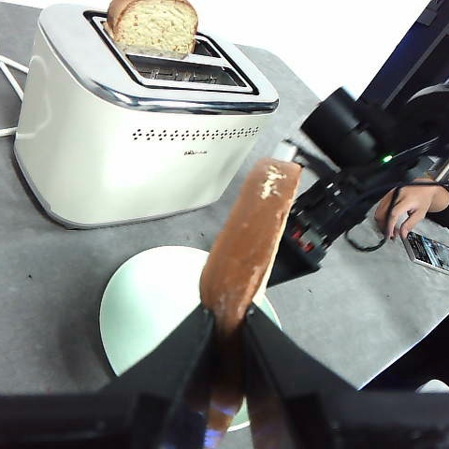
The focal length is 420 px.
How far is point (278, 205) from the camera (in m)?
0.12
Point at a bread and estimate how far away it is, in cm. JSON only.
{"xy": [150, 23], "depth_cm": 42.0}
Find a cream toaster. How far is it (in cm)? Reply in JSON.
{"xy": [129, 136], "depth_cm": 37.3}
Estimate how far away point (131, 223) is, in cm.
50.3
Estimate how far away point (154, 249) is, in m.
0.47
